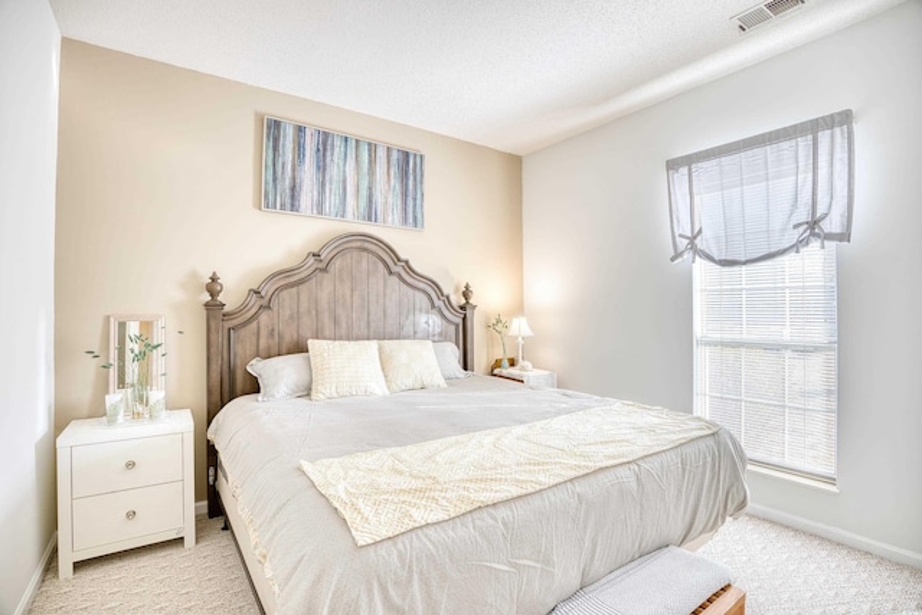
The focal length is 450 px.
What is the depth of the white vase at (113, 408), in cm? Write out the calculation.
Endpoints: (115, 392), (115, 424)
Physical span ~ 16.5 cm
Apparent span = 424 - 392 = 32 px
Distance = focal length * physical span / apparent span = 450 * 16.5 / 32 = 232.0 cm
